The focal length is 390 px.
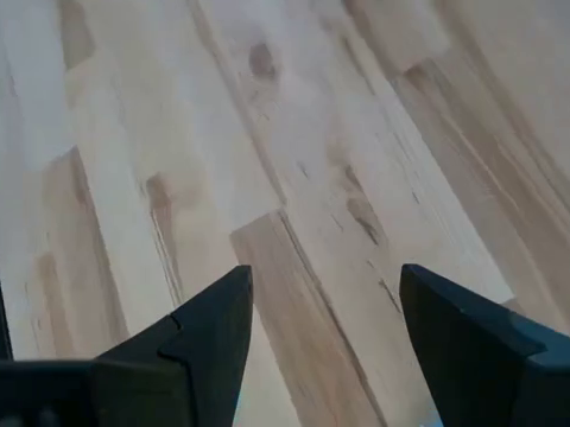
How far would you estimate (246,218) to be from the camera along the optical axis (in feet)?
0.807

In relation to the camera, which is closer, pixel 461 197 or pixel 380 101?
pixel 461 197

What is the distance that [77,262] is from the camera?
0.277 meters

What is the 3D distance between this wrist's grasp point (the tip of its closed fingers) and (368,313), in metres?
0.115

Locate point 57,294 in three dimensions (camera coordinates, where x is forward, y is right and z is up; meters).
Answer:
(0.276, -0.161, -0.058)

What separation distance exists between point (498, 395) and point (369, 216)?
16.4cm

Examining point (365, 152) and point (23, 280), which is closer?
point (365, 152)

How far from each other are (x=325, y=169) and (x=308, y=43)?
0.090 meters

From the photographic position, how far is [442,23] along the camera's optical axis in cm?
23.4

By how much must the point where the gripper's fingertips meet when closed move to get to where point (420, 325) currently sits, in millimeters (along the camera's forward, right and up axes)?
(-17, 19, -8)

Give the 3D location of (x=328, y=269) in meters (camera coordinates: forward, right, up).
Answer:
(0.224, 0.026, -0.033)

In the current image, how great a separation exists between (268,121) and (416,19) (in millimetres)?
113

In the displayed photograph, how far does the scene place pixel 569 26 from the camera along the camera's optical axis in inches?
8.33

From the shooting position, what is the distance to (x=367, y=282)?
8.52 inches

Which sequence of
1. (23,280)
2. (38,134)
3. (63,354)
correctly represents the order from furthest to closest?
(38,134), (23,280), (63,354)

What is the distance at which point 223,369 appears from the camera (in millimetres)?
77

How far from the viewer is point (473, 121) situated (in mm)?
217

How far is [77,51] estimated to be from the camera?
0.319 metres

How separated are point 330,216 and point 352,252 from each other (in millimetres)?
25

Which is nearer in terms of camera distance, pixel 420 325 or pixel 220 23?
pixel 420 325

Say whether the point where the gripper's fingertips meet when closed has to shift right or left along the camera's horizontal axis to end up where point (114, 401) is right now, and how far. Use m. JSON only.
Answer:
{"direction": "left", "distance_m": 0.031}

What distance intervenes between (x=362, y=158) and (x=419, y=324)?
153 millimetres

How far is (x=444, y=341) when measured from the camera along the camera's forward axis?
8.0cm

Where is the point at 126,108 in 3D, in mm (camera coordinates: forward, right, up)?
(292, -119, 79)

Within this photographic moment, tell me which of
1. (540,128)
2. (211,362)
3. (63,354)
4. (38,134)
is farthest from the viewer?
(38,134)

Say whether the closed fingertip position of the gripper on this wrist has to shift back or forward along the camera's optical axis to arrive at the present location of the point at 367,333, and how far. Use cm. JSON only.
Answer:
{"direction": "forward", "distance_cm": 10.2}

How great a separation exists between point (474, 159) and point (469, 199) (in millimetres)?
24
